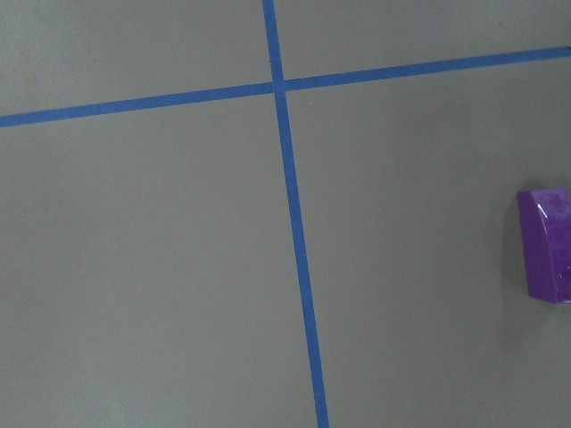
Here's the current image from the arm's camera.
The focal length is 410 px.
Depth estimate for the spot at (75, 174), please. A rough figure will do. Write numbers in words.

thirty-seven centimetres

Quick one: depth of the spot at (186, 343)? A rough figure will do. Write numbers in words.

thirty-seven centimetres

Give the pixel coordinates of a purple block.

(546, 257)

